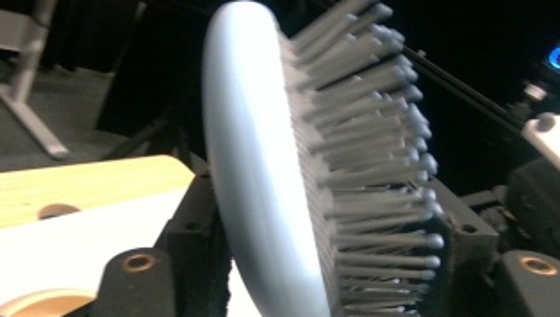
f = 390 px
Which one is closer to the lens, the point at (16,104) or the point at (200,202), in this image? Reply in plain English. Out of the point at (16,104) and the point at (200,202), closest to the camera is the point at (200,202).
What's farther from the viewpoint: the point at (557,157) or the point at (373,284)? Reply in plain English. Comparing the point at (373,284) and the point at (557,157), the more distant object is the point at (557,157).
How far into the scene is the point at (480,25), counting from the camera? Report lengths in cm. Reply in plain English. From where the picture was taken, the point at (480,25) is about 114.8 cm away.
What distance separates the point at (530,93) from the camera? Report lengths in cm. Reply in plain English. The image puts the point at (530,93) at a depth of 108.2 cm.
I need to know if the point at (548,91) is closer than 70 cm to the camera. Yes or no? No
